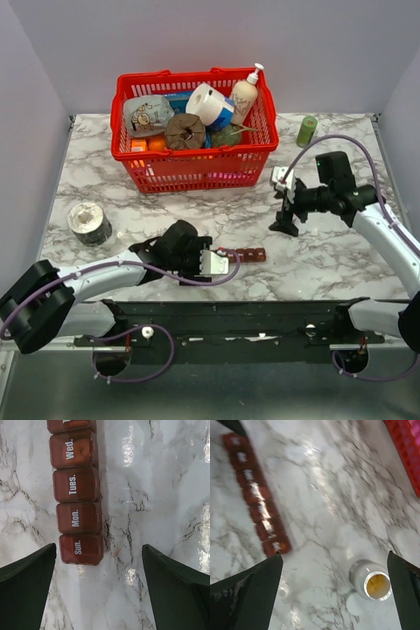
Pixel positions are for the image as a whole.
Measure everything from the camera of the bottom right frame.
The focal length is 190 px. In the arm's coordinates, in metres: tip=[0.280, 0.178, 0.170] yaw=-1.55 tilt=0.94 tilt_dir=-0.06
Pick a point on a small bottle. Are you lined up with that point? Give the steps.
Small bottle: at (370, 583)
Spot straight below the gripper: (327, 552)
Offset right in the image ≈ 0.056 m
Offset up in the image ≈ -0.039 m
Image right, in the arm's axes = (cos(yaw), sin(yaw)) = (cos(-1.55), sin(-1.55)) = (0.021, -1.000)
Image up, in the arm's axes = (-sin(yaw), cos(yaw)) = (1.000, 0.021)
Move = offset right · image right + offset up · image up = 0.056 · (0.021, -1.000) + (-0.039) · (1.000, 0.021) = (-0.038, -0.057) m
Goal = tip + move = (0.280, 0.178) + (-0.038, -0.057) = (0.242, 0.121) m
Length of the move = √((-0.038)² + (-0.057)²) = 0.069 m
Lined up (within 0.02 m)? 0.069 ≥ 0.02, so no
